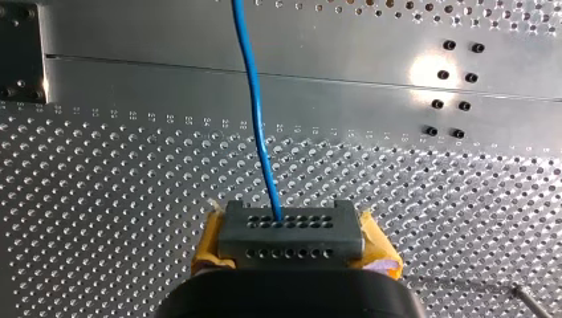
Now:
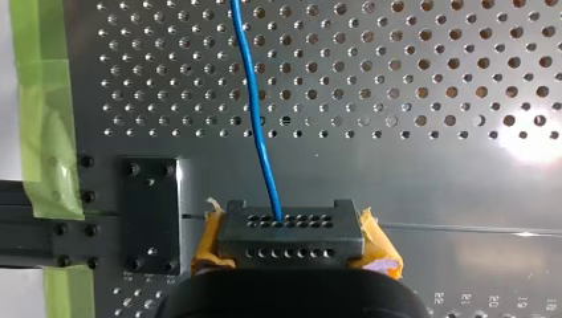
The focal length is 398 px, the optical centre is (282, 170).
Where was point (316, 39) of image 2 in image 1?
out of view
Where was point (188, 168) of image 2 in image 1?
[50, 13]
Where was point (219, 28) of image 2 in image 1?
out of view
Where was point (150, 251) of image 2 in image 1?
[19, 83]
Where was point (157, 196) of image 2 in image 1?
[22, 36]
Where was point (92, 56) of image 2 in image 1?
out of view
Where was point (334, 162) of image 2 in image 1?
[167, 15]
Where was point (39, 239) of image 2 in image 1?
out of view
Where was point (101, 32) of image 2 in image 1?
out of view
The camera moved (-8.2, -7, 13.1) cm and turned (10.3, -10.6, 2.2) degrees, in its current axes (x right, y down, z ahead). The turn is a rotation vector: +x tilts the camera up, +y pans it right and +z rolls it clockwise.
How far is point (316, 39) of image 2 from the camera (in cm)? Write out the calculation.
In image 1: out of view, so can't triangulate
Estimated depth ≈ 29.7 cm
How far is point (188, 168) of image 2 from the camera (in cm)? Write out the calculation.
In image 1: (50, 13)
Lens distortion: small
With the camera's turn undone = (50, 13) rotated by (-10.3, 10.6, -2.2) degrees = (145, 107)
Disparity in y = 107 - 168 = -61 px
Pixels from centre = 107 - 170 = -63 px
Depth = (focal length · move down - pixels from centre · move ahead) / disparity = (398 · (-7) - (-63) · 13.1) / (-61) = (-2786 - (-825.3)) / (-61) = -1960.7 / (-61) = 32.1 cm
